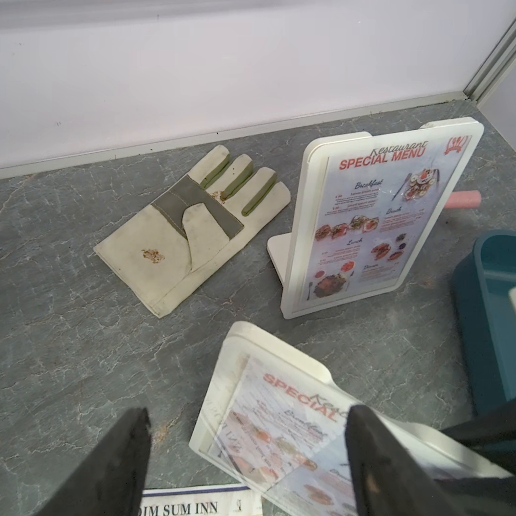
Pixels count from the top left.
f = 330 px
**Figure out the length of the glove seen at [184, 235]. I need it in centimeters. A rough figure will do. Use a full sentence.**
In real life, the glove seen at [184, 235] is about 24 cm long.

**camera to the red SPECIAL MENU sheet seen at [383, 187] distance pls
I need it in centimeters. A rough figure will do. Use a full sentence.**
The red SPECIAL MENU sheet seen at [383, 187] appears at a camera distance of 30 cm.

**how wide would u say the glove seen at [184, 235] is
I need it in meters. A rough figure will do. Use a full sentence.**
The span of the glove seen at [184, 235] from edge to edge is 0.13 m.

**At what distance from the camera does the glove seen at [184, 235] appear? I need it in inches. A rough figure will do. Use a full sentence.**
Seen from the camera, the glove seen at [184, 235] lies at a depth of 17 in.

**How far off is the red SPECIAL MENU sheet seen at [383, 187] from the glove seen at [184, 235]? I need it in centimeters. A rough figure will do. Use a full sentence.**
In the real scene, the glove seen at [184, 235] and the red SPECIAL MENU sheet seen at [383, 187] are separated by 25 cm, point to point.

